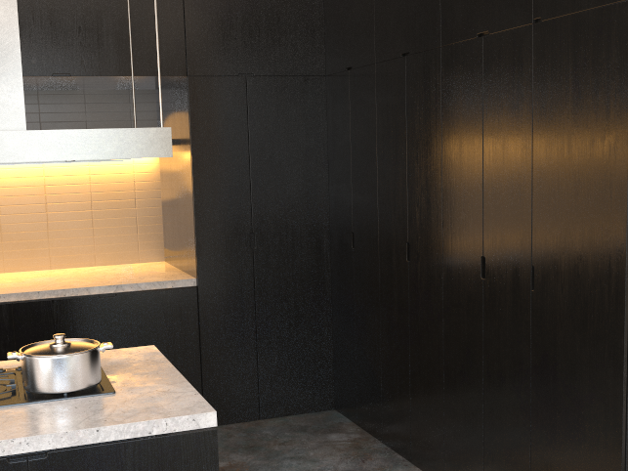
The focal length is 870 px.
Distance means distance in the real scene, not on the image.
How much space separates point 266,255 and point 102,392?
9.02 ft

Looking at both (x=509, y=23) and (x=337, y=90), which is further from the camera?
(x=337, y=90)

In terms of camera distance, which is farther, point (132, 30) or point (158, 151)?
point (132, 30)

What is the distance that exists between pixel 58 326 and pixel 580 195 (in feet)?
10.3

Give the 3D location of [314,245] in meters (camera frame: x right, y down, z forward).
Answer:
(0.01, 0.07, 5.57)

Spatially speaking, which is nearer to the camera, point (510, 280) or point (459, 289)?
point (510, 280)

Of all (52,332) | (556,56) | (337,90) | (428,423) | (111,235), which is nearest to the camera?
(556,56)

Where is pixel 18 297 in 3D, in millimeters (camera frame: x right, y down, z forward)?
(-1714, 359, 4966)

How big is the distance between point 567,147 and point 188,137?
262 centimetres

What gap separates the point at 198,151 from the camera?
17.2 feet

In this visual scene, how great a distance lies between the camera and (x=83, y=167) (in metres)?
6.00

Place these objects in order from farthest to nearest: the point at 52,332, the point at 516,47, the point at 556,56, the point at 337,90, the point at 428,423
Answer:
1. the point at 337,90
2. the point at 52,332
3. the point at 428,423
4. the point at 516,47
5. the point at 556,56

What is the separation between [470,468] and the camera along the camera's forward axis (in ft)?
13.5

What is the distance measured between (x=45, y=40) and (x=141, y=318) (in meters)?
1.69

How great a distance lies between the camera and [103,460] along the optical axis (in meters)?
2.43

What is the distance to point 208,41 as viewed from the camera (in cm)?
522

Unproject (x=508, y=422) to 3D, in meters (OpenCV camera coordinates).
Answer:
(0.85, 0.82, 3.78)

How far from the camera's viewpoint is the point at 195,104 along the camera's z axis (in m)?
5.23

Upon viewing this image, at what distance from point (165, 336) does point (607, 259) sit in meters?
2.96

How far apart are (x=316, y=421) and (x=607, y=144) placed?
2.99 meters

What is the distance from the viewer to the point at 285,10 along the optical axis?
5382 millimetres

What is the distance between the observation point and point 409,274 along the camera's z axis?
4585mm

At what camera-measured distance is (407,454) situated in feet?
15.5
